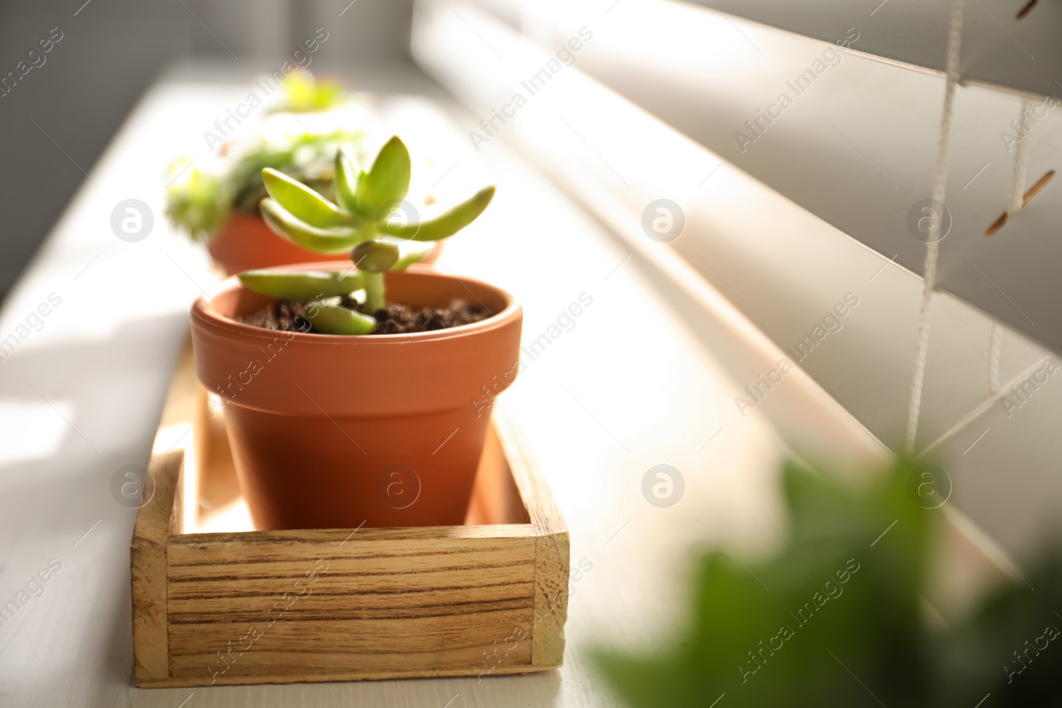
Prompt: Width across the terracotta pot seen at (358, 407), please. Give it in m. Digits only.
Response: 0.078

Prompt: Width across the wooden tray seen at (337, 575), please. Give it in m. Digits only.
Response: 0.111

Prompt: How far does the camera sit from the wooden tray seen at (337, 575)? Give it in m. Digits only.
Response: 0.335

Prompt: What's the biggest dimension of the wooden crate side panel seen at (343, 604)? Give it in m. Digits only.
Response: 0.093

